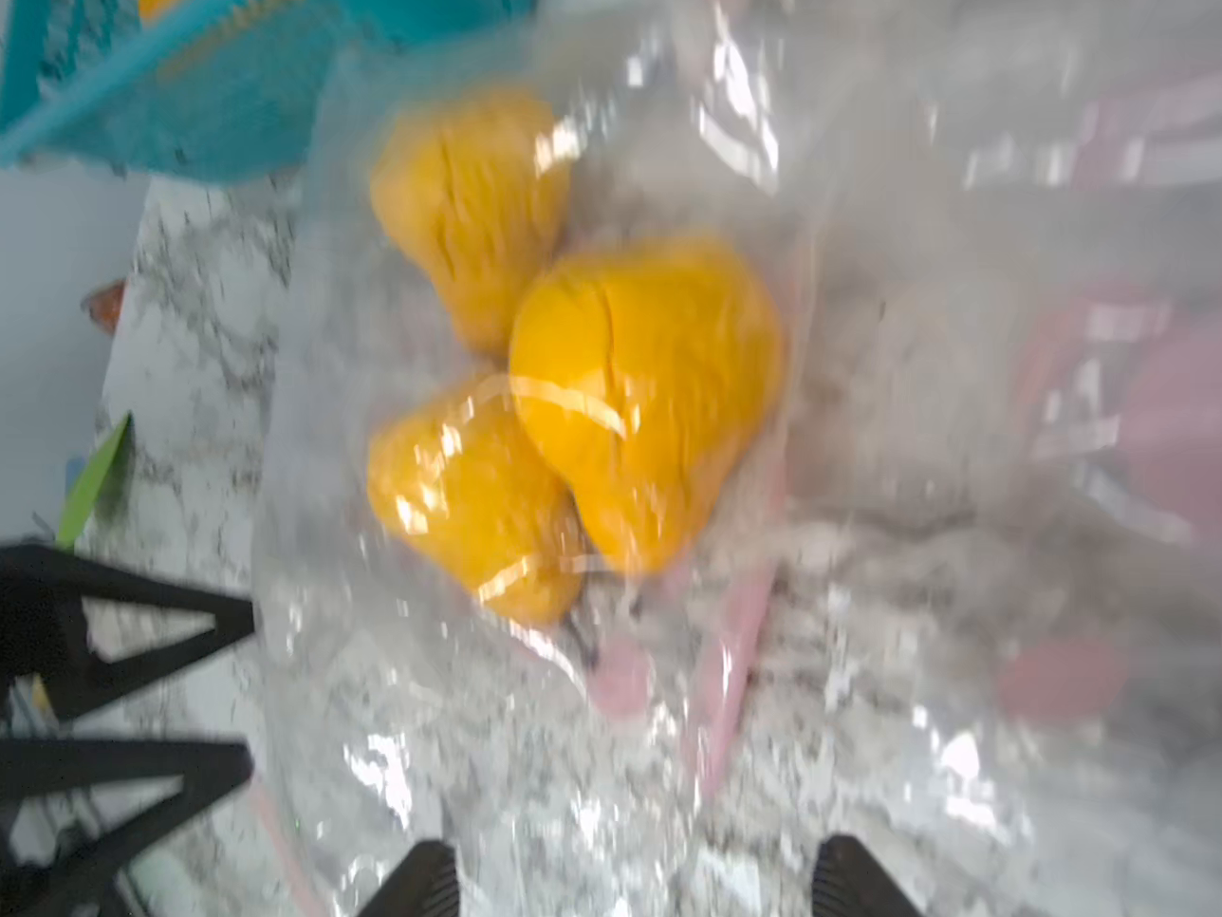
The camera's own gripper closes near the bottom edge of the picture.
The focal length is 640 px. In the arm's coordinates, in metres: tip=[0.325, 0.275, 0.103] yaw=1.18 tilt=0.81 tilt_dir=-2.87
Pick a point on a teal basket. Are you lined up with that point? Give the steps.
Teal basket: at (186, 96)
Going straight down, the gripper lands at: (812, 760)
Gap right in the image ≈ -0.239 m
Gap up in the image ≈ 0.241 m
Image right, in the arm's axes = (cos(yaw), sin(yaw)) = (cos(1.18), sin(1.18)) = (0.381, 0.925)
Image up, in the arm's axes = (-sin(yaw), cos(yaw)) = (-0.925, 0.381)
Move = gap right × image right + gap up × image up = -0.239 × (0.381, 0.925) + 0.241 × (-0.925, 0.381) = (-0.314, -0.129) m
New position = tip + move = (0.325, 0.275) + (-0.314, -0.129) = (0.011, 0.146) m
Length of the move = √((-0.314)² + (-0.129)²) = 0.339 m
Lined up (within 0.02 m)? 0.339 ≥ 0.02, so no
